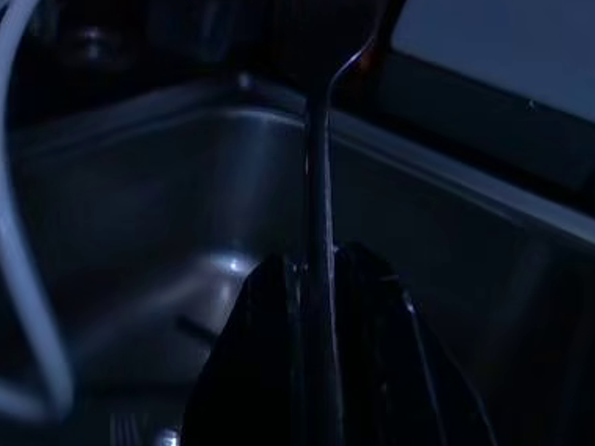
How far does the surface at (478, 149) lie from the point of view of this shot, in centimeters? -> 57.3 centimeters.
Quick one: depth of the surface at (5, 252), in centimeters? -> 25.3 centimeters.
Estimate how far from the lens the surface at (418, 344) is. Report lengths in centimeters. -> 8.0 centimeters.
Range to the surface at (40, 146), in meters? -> 0.431 meters.
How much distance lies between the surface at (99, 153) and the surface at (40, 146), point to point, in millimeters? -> 51 millimeters.
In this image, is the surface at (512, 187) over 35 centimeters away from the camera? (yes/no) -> Yes.
